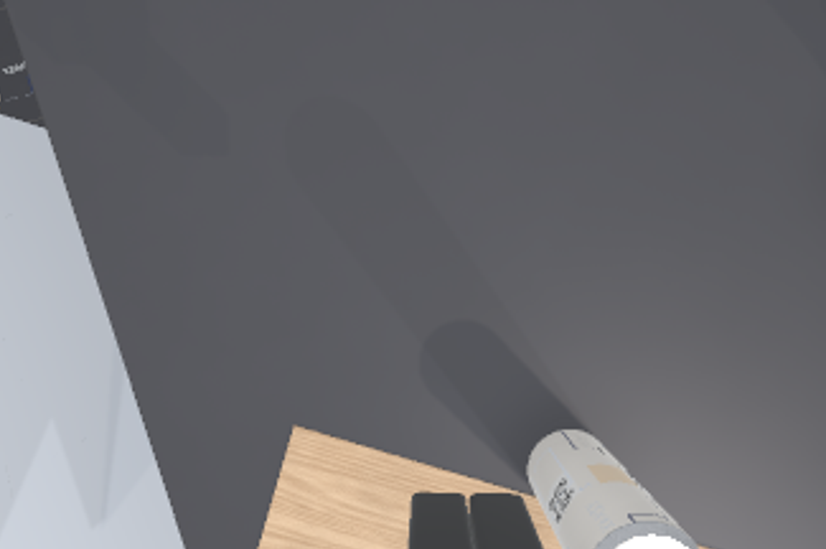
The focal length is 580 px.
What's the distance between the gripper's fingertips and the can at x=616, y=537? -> 135 millimeters from the fingertips.
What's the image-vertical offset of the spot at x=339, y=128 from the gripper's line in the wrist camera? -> Moving 150 millimeters up aligns it.
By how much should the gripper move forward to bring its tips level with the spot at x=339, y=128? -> Estimated 226 millimeters.
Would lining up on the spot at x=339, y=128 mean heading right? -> No
